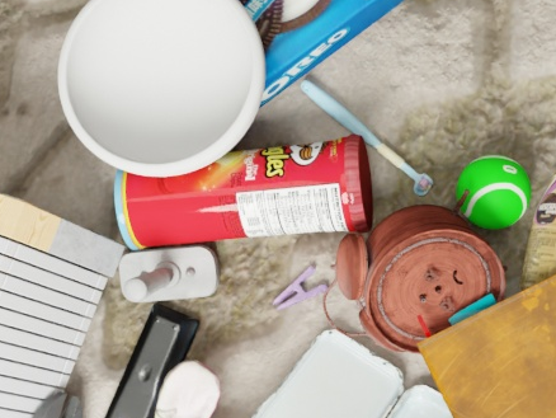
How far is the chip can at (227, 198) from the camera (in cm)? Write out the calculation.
Edge pixels: (113, 201), (371, 182)
Physical size across the line of sight ≈ 22.8 cm
Apparent size = √((371 − 113)² + (201 − 182)²) = 259 px
Focal length ≈ 1160 px
Depth = focal length × physical size ÷ apparent size = 1160 × 22.8 ÷ 259 = 102.1 cm
